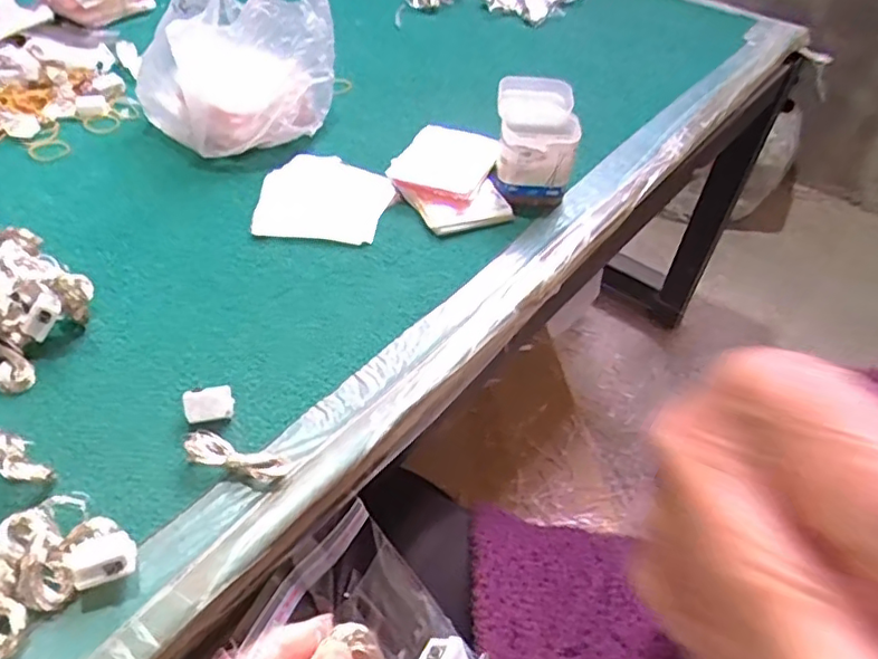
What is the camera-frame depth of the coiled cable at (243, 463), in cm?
38.3
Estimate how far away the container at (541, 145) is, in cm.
58.8
